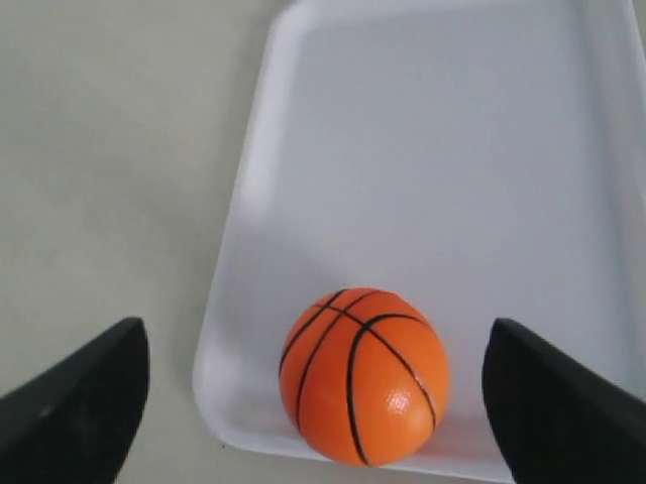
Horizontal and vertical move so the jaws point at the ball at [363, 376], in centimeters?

Right by 1.3 centimeters, down by 2.1 centimeters

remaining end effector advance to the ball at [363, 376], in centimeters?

About 1.9 centimeters

